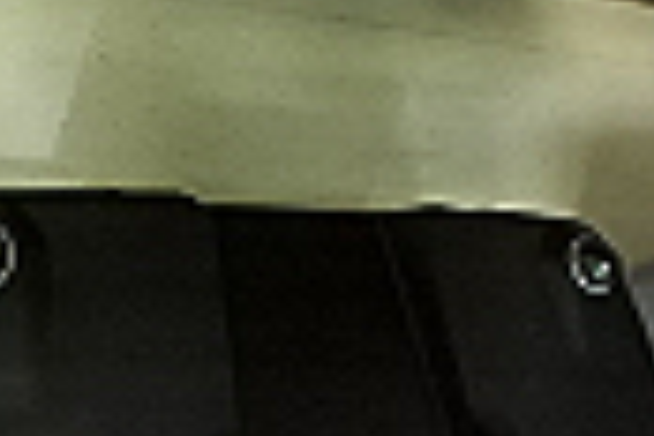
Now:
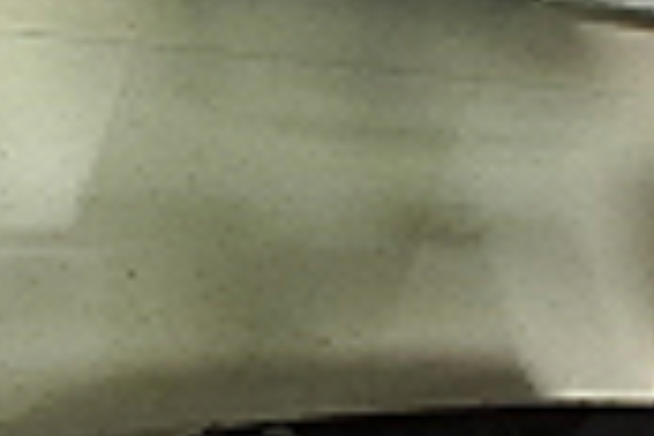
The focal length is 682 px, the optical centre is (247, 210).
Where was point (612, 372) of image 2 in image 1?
hidden
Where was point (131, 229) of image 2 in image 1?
[98, 149]
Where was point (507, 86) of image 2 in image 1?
[450, 38]
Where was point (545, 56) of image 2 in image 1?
[488, 12]
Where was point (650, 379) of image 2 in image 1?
hidden
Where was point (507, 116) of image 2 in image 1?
[448, 66]
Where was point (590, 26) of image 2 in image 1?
out of view
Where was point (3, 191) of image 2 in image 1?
out of view
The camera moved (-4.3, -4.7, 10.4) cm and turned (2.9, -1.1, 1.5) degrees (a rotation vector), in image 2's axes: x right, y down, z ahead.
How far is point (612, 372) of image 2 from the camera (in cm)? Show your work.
Match in image 1: hidden, so can't triangulate
Estimated depth ≈ 88.4 cm
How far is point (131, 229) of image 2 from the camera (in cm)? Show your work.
Match in image 1: (98, 149)
Lens distortion: small
With the camera's turn undone = (98, 149) rotated by (-2.9, 1.1, -1.5) degrees = (111, 188)
Parallax in y = 188 − 229 = -41 px
Pixels from centre = 188 − 210 = -22 px
Depth = (focal length × move down − pixels from centre × move ahead) / parallax = (682 × (-4.7) − (-22) × 10.4) / (-41) = (-3205.4 − (-228.8)) / (-41) = -2976.6 / (-41) = 72.6 cm
